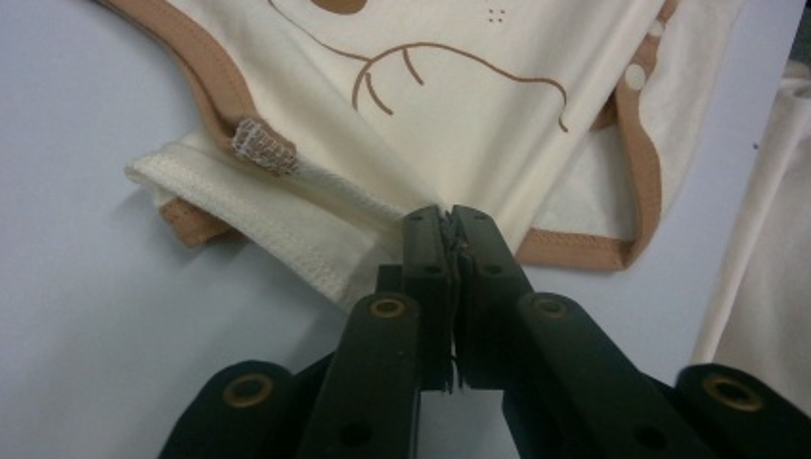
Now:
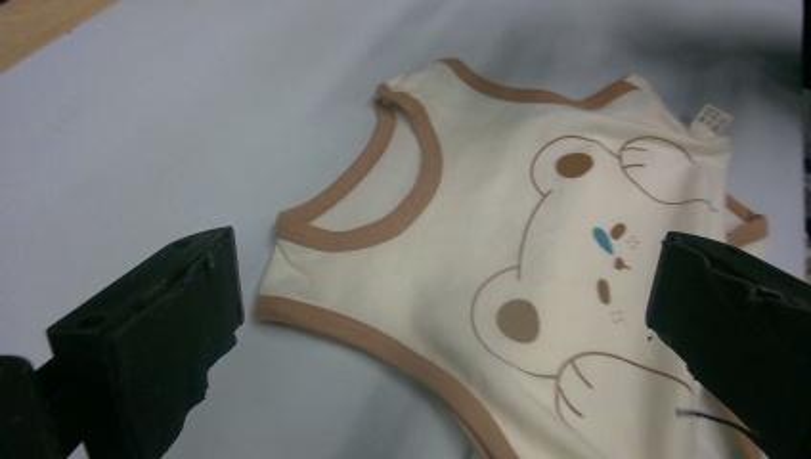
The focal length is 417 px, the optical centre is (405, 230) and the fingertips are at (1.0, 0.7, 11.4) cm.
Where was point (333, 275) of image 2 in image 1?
out of view
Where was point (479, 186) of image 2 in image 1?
out of view
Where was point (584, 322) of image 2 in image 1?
[442, 10]
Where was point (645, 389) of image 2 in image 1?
[506, 100]
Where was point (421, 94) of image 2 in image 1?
out of view
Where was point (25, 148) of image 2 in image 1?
out of view
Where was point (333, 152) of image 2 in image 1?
out of view
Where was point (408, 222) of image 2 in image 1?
out of view
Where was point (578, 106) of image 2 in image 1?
out of view
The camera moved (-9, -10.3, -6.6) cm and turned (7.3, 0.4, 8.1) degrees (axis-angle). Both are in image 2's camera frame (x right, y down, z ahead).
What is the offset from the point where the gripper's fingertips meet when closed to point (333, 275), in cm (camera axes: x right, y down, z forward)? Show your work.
Same point in image 1: out of view, so can't triangulate
Depth ≈ 21.4 cm
Right of the camera = (x − centre x) × depth ÷ focal length = (333 − 405) × 21.4 ÷ 417 = -3.7 cm
Down from the camera = (y − centre y) × depth ÷ focal length = (275 − 230) × 21.4 ÷ 417 = 2.3 cm
Offset = (right, down, depth) − fingertips = (-3.7, 2.3, 21.4) − (1.0, 0.7, 11.4) = (-4.7, 1.6, 10.0) cm
Between the fingers? no
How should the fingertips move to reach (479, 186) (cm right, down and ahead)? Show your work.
Same point in image 1: out of view, so can't triangulate
Depth ≈ 25.0 cm
Right of the camera = (x − centre x) × depth ÷ focal length = (479 − 405) × 25.0 ÷ 417 = 4.4 cm
Down from the camera = (y − centre y) × depth ÷ focal length = (186 − 230) × 25.0 ÷ 417 = -2.6 cm
Offset = (right, down, depth) − fingertips = (4.4, -2.6, 25.0) − (1.0, 0.7, 11.4) = (3.4, -3.3, 13.6) cm
Between the fingers? no
